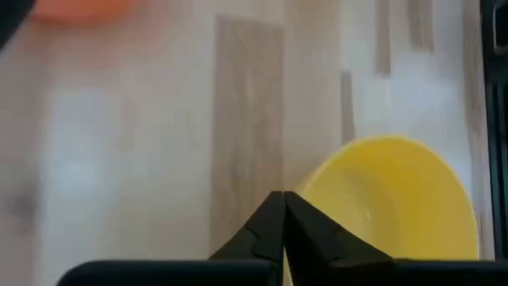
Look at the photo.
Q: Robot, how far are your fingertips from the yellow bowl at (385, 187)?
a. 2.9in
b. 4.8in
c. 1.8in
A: b
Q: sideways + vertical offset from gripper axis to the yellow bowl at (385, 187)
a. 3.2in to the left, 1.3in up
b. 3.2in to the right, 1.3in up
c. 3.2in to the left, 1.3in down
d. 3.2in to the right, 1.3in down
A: d
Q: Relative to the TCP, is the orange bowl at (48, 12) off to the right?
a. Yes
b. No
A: b
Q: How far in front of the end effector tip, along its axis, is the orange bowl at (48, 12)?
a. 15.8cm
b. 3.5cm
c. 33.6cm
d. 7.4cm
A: d
